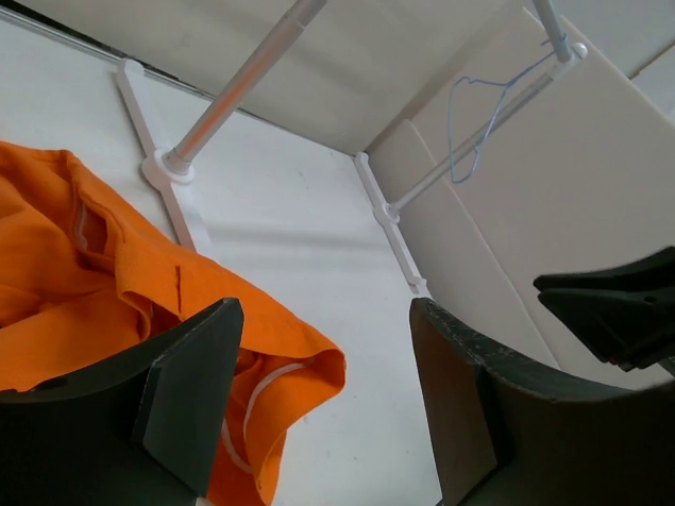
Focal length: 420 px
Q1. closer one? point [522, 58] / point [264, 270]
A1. point [264, 270]

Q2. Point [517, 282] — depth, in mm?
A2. 836

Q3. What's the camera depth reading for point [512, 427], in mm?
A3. 63

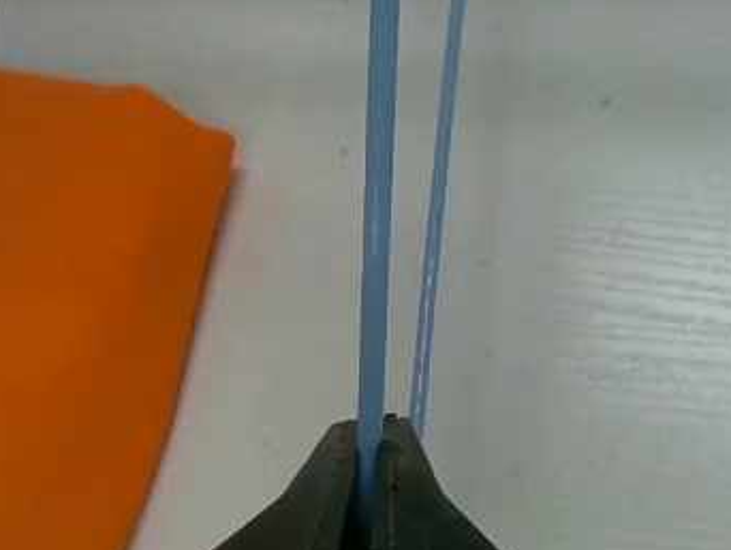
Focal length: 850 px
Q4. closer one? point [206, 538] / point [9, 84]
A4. point [206, 538]

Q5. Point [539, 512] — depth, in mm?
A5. 238

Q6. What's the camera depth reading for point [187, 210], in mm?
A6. 278

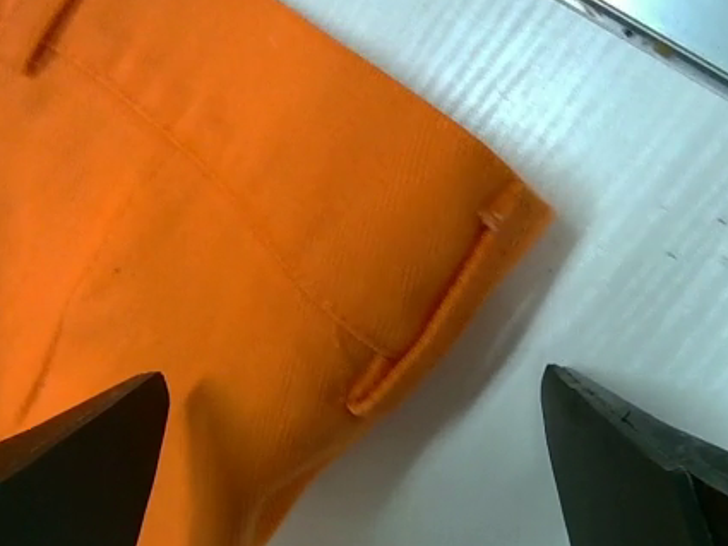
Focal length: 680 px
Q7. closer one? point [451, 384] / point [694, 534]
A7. point [694, 534]

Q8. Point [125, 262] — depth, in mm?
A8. 181

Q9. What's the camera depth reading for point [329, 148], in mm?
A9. 158

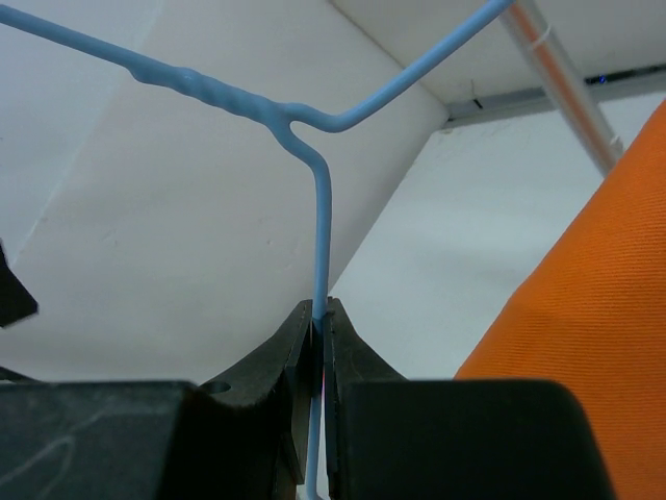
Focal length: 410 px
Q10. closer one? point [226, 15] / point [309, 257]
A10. point [226, 15]

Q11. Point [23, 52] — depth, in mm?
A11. 629

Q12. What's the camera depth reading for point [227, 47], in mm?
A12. 744

